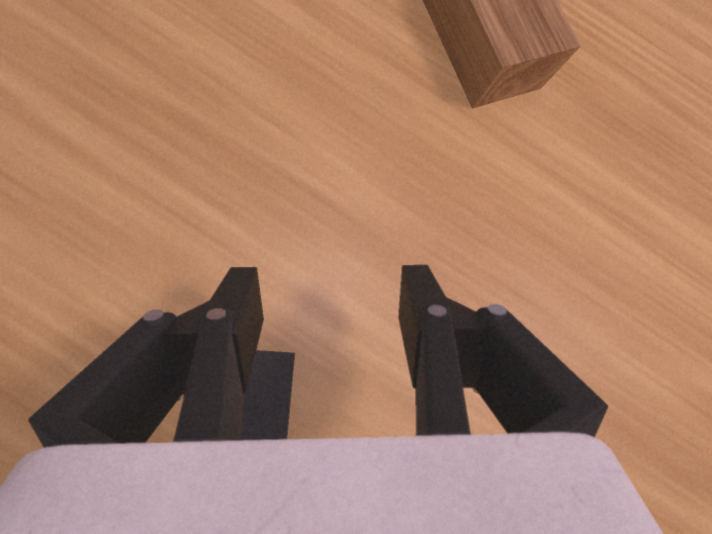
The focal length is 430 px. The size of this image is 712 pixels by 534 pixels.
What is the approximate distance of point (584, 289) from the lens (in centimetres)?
19.3

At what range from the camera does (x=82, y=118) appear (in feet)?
0.570

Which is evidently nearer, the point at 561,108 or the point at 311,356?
the point at 311,356

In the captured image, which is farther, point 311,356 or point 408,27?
point 408,27

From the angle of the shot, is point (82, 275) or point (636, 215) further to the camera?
point (636, 215)

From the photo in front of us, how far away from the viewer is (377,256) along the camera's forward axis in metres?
0.181

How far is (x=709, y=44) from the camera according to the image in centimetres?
23.5

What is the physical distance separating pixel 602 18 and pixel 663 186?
9.6 centimetres

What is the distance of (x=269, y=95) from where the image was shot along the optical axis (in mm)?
188

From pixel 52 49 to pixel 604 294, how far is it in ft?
0.851

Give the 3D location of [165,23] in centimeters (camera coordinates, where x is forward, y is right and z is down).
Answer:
(18.8, -8.3, -10.7)

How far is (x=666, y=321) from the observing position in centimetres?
19.6

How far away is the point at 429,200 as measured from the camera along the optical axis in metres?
0.190

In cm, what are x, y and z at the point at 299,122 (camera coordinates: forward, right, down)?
(18.8, -2.5, -6.3)

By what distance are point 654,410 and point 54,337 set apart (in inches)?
9.57

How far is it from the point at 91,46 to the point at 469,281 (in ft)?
0.617

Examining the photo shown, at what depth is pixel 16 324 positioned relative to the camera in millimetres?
155
